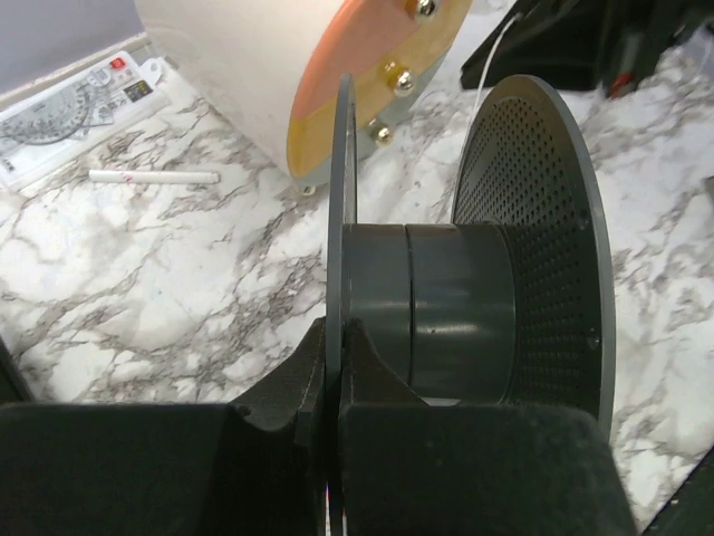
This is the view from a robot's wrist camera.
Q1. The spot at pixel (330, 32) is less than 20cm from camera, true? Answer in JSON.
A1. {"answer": false}

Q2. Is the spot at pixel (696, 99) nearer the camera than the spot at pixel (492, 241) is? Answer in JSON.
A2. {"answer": false}

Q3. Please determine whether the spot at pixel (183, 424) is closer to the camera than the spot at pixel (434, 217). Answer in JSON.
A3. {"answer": true}

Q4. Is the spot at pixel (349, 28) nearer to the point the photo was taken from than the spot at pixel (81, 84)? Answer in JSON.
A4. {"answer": true}

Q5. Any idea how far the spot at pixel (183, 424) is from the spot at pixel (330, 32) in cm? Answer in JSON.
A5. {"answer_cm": 26.2}

